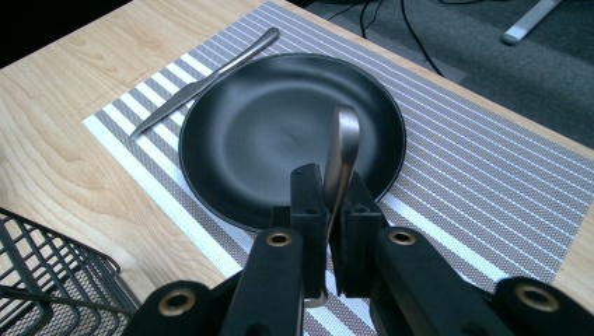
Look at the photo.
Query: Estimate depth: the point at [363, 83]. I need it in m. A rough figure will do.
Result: 0.32
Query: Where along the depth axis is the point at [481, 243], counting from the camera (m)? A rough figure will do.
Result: 0.25
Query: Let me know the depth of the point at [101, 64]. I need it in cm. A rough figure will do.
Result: 39
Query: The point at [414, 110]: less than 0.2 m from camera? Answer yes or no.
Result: no
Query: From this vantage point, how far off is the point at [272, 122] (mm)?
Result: 317
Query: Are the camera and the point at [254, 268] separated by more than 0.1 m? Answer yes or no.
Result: no
